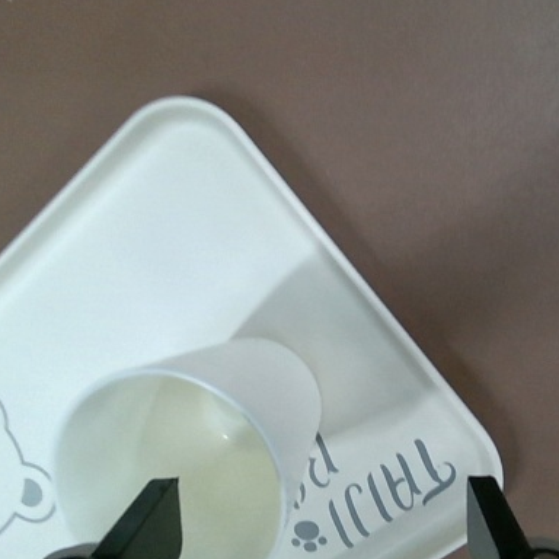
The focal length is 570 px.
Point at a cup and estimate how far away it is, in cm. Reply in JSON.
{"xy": [221, 417], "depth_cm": 24.7}
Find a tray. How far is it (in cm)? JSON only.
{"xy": [176, 245], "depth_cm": 24.2}
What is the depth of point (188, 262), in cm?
24.2
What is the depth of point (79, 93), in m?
0.245
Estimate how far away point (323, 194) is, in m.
0.231
